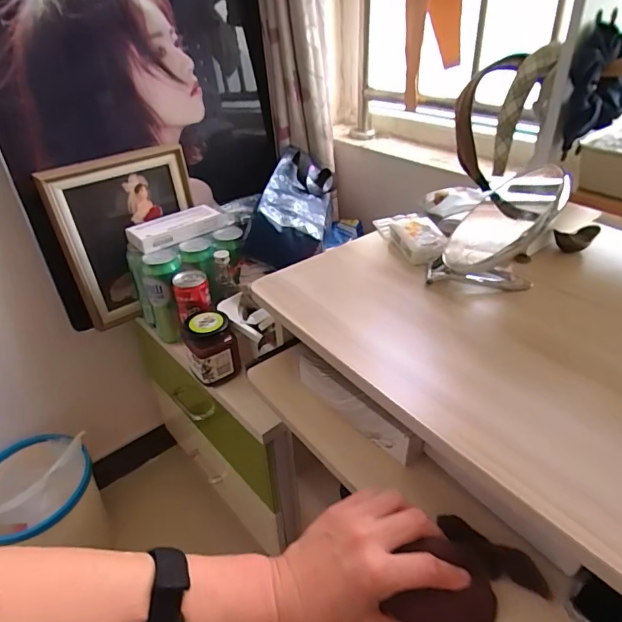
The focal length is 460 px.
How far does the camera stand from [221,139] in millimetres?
1362

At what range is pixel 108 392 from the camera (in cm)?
101.4

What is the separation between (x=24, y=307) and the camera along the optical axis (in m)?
0.87

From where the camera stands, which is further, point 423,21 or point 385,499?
point 423,21

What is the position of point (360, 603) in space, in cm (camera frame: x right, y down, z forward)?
(3.3, 19.2, 30.3)

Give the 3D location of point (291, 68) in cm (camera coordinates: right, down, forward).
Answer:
(-4.1, -50.4, 96.1)

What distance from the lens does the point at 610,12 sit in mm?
500

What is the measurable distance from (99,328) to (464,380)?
2.441 ft

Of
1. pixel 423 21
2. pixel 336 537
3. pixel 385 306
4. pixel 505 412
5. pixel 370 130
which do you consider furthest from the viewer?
pixel 370 130

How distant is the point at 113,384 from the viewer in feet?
3.32

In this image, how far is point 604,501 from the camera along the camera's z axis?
0.32 m

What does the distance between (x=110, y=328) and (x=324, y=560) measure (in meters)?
0.74

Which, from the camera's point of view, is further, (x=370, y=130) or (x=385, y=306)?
(x=370, y=130)

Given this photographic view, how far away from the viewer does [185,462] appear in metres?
1.26

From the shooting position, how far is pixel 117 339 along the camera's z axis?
94.5cm

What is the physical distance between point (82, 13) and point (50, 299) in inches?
19.85

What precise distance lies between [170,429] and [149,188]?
2.158 ft

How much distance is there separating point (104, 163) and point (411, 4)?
2.291 feet

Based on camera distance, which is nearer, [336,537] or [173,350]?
[336,537]

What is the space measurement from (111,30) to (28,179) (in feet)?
0.98

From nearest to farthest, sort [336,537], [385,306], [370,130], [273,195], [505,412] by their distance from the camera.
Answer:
[336,537], [505,412], [385,306], [273,195], [370,130]

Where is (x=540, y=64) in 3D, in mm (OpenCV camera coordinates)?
(257, -276, 518)

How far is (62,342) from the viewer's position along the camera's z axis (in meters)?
0.91
